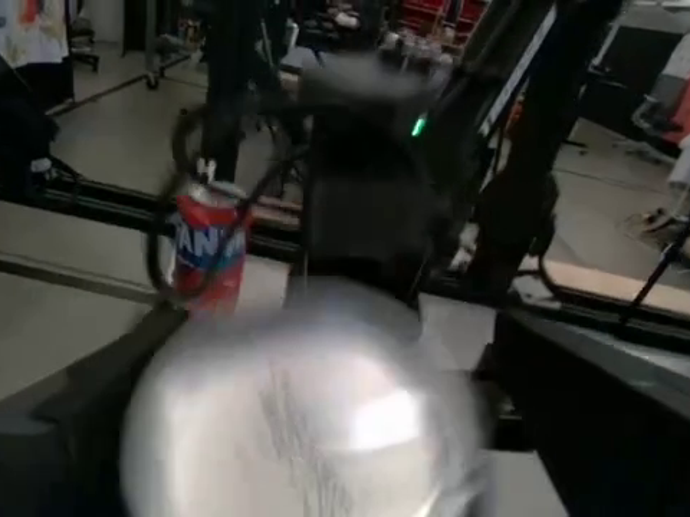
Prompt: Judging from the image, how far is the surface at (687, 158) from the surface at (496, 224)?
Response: Estimated: 483 centimetres.

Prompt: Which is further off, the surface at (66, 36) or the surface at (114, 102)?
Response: The surface at (114, 102) is the more distant one.

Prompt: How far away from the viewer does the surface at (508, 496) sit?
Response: I'd estimate 35 centimetres.

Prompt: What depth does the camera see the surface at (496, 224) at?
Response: Somewhere near 56 centimetres.

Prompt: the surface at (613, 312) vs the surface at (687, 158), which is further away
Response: The surface at (687, 158) is the more distant one.

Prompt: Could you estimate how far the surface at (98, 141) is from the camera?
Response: Estimated at 263 centimetres.

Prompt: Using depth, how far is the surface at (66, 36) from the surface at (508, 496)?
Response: That's roughly 352 centimetres.

